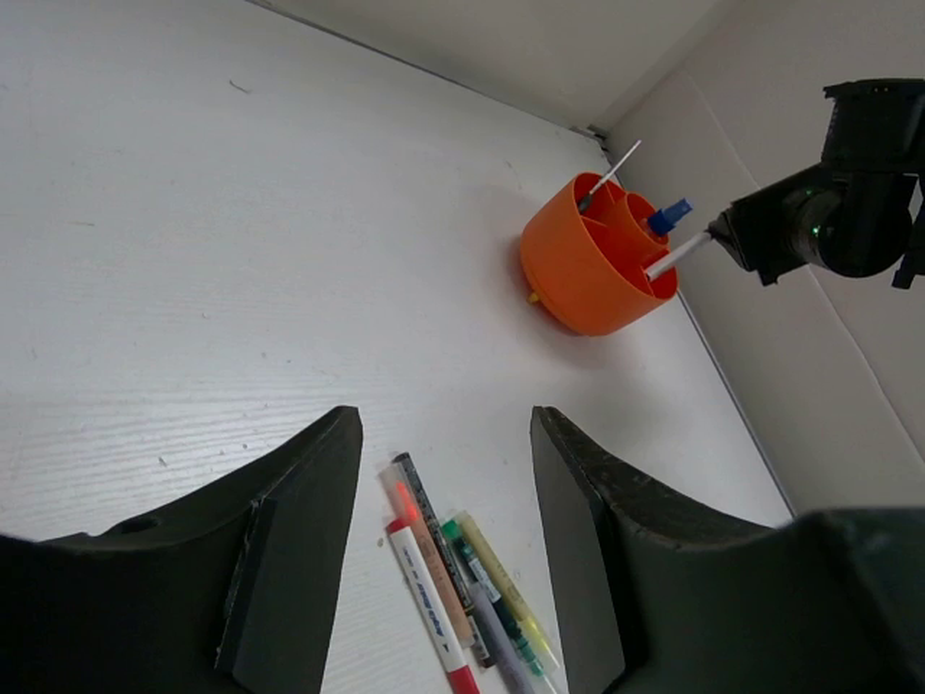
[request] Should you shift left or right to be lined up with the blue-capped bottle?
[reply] right
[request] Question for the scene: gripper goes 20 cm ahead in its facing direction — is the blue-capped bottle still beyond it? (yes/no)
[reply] Yes.
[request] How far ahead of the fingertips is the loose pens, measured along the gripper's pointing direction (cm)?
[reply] 2.4
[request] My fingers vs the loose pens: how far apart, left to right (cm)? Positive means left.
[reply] -0.2
